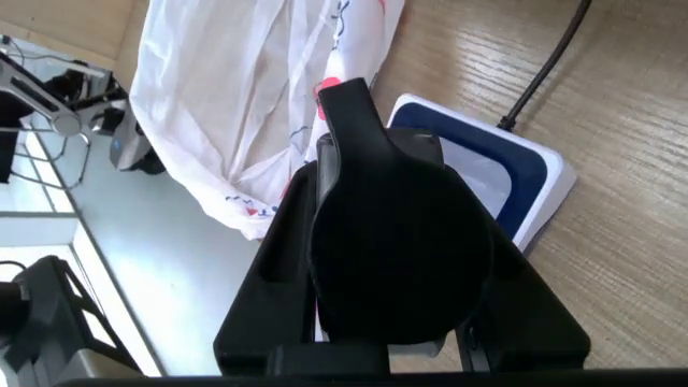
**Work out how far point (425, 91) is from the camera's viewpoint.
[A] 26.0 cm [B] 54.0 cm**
A

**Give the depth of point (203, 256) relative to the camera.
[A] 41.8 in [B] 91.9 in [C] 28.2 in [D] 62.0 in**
D

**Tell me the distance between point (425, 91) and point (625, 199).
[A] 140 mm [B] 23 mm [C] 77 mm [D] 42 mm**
A

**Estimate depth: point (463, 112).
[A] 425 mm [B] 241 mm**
B

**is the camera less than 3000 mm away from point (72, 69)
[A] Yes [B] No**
A

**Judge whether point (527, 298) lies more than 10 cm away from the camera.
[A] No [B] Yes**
A

